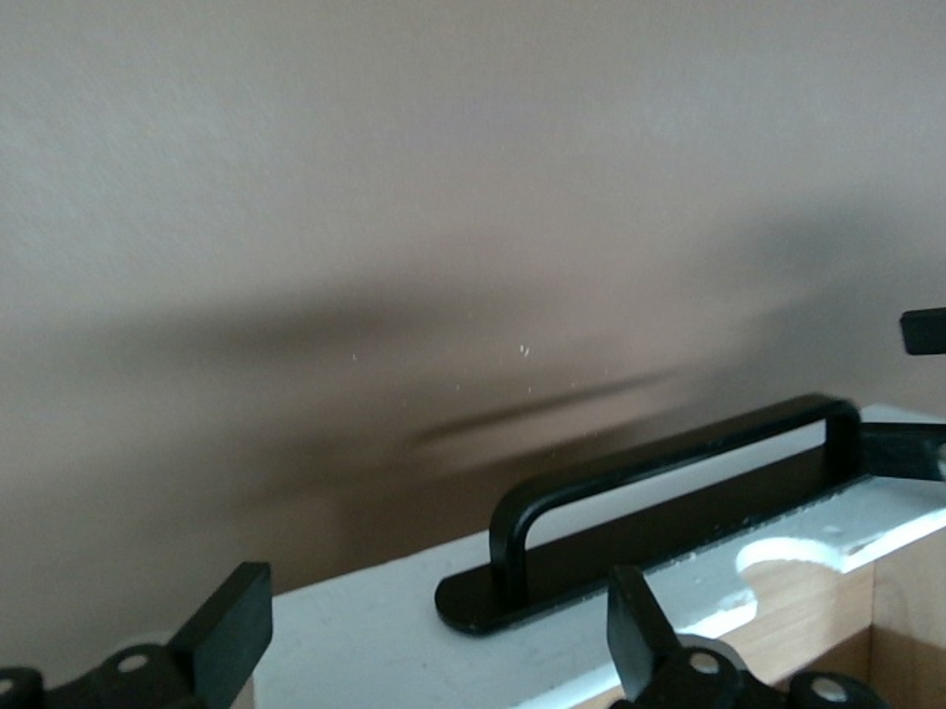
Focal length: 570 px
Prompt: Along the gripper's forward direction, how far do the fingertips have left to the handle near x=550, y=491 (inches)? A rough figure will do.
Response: 1 inch.

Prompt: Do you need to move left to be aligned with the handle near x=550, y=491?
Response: Nope.

